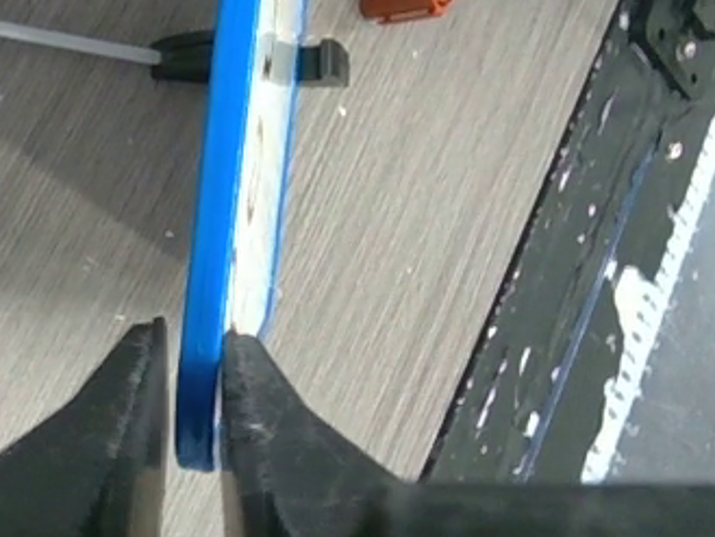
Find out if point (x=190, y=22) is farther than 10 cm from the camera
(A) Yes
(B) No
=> (A) Yes
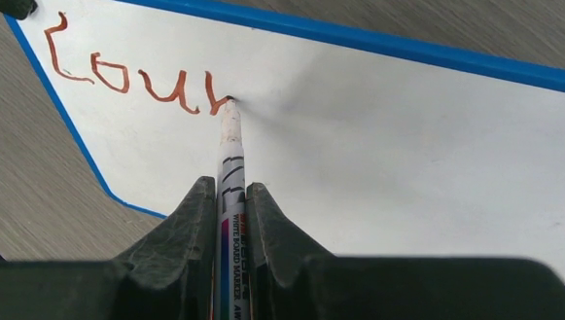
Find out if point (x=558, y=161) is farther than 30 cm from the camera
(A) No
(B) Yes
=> (A) No
